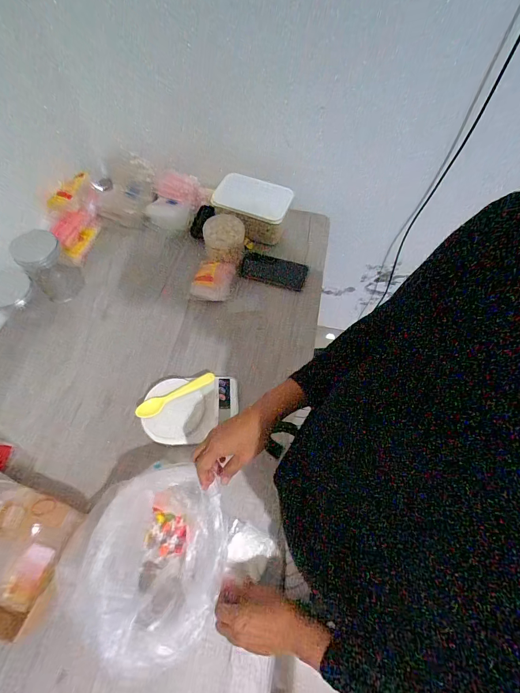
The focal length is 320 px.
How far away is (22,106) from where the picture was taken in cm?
65.2

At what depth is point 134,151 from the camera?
735 millimetres

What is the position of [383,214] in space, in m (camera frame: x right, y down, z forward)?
(0.349, -0.373, 0.917)

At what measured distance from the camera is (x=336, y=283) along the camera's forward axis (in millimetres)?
1177

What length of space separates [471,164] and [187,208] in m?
0.72

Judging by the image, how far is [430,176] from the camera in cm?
81.7

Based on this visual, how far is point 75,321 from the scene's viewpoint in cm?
73.2

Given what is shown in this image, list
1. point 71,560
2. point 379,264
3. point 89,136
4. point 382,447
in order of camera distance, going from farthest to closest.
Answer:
1. point 379,264
2. point 89,136
3. point 71,560
4. point 382,447

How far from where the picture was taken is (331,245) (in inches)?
40.10

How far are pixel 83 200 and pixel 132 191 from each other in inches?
4.44

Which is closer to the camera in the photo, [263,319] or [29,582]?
[29,582]

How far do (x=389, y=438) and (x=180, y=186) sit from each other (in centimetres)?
72.9

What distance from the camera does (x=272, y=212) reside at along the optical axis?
35.71 inches

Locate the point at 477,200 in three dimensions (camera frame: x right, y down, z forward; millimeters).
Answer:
(609, -410, 907)

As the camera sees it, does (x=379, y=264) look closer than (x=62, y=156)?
No

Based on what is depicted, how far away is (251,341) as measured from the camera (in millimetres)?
752

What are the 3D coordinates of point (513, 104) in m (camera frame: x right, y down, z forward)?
(0.550, -0.525, 0.702)

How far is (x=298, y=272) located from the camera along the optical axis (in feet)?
2.60

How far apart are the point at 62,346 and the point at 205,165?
0.54 meters

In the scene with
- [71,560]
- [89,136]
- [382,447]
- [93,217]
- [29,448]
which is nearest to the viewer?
[382,447]

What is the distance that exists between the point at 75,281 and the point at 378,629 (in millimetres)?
805

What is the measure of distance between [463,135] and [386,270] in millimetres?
460

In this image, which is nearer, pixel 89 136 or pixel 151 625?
pixel 151 625
